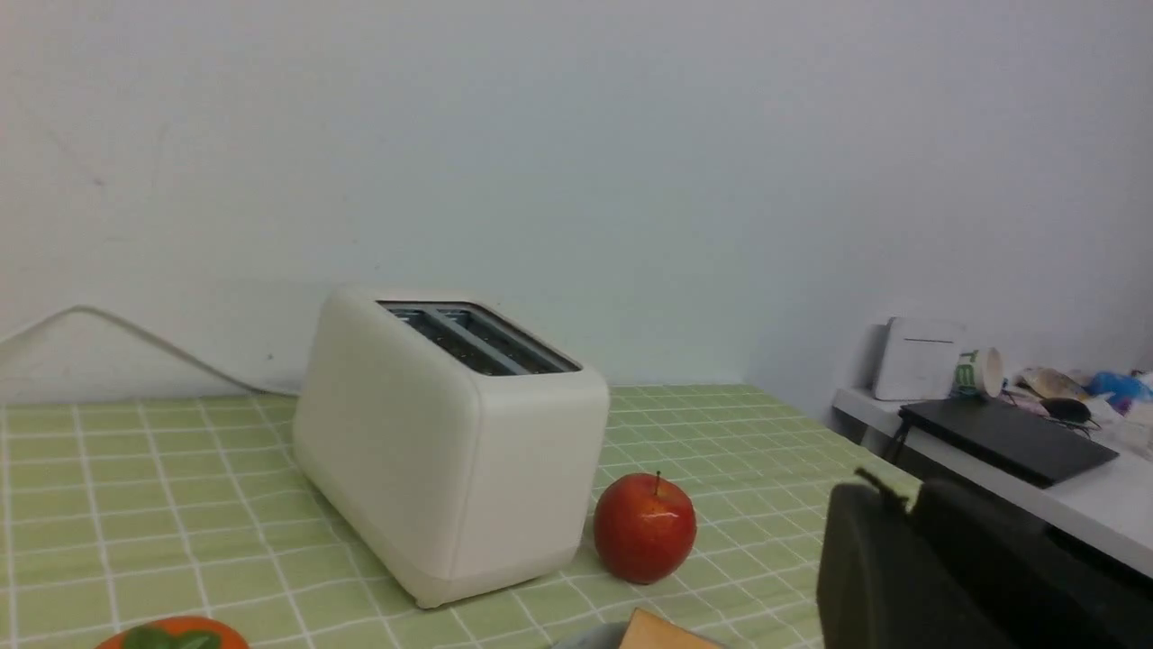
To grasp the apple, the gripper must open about 78 mm.
